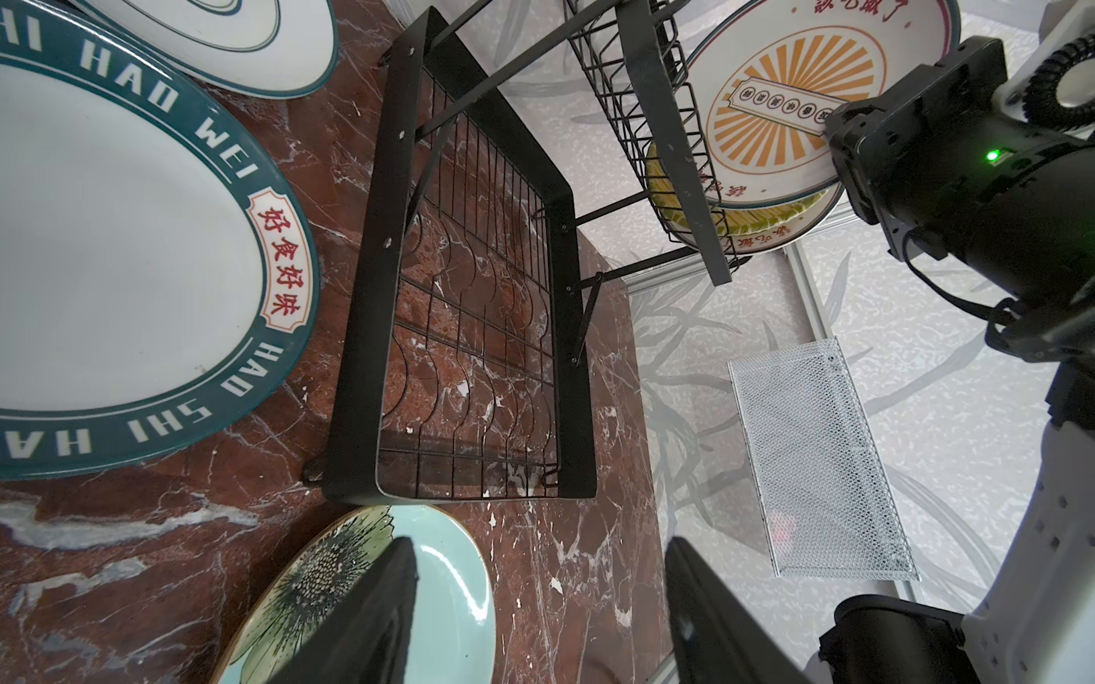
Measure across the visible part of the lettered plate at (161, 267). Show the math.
Real size ≈ 19.4 cm
Opposite edges: (159, 60), (159, 454)
Size in pixels = 454 - 60 = 394 px
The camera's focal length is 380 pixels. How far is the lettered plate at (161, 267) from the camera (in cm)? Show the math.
Depth = focal length * real size / size in pixels = 380 * 19.4 / 394 = 18.7 cm
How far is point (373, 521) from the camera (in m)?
0.253
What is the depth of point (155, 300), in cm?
19.5
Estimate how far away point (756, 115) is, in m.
0.332
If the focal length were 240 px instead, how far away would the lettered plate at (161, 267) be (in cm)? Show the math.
Depth = focal length * real size / size in pixels = 240 * 19.4 / 394 = 11.8 cm
